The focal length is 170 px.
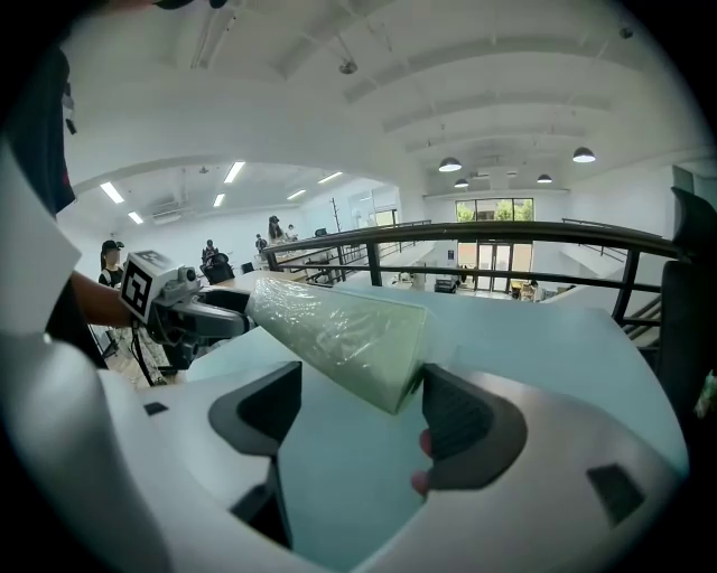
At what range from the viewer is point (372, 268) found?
106.5 centimetres

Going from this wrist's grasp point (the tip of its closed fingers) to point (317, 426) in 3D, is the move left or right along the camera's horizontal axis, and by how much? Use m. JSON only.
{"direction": "left", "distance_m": 0.064}

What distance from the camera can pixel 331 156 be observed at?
2596 millimetres

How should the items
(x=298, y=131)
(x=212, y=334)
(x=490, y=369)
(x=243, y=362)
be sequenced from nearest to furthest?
(x=212, y=334), (x=490, y=369), (x=243, y=362), (x=298, y=131)

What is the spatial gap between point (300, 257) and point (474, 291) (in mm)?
7994

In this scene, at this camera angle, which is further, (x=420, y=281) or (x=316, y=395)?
(x=420, y=281)

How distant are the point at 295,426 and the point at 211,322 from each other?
0.234 metres

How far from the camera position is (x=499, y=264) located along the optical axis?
6219 millimetres

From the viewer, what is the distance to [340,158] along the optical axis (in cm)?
275.9

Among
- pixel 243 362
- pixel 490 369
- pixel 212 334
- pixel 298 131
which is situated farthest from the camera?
pixel 298 131

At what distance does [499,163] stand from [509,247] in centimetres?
353.6

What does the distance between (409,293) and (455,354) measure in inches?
15.19

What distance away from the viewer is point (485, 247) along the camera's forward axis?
635.7cm

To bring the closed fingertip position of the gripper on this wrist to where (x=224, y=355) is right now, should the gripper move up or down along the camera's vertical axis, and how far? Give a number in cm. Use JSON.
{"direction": "down", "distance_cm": 19.0}

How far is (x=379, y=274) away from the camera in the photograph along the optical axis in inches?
42.49

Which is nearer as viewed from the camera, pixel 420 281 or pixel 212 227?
pixel 212 227

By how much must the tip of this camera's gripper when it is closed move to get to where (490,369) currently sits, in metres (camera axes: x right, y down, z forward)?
(0.284, 0.133, 0.172)

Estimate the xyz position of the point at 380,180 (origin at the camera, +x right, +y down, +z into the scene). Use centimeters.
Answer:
(55.5, -259.3, 392.5)

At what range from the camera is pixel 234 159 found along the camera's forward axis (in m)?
1.507

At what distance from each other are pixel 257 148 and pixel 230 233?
501.8cm

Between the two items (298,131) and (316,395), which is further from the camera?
(298,131)

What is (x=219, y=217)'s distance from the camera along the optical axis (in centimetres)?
480.7

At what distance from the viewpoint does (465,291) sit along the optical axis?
23.494 feet

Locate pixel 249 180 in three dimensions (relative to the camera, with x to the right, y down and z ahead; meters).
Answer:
(-3.851, -3.567, 4.798)

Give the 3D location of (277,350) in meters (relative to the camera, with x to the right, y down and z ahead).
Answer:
(-0.247, 0.211, 0.463)

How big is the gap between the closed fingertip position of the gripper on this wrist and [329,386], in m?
0.275

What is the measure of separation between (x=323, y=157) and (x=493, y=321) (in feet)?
10.579
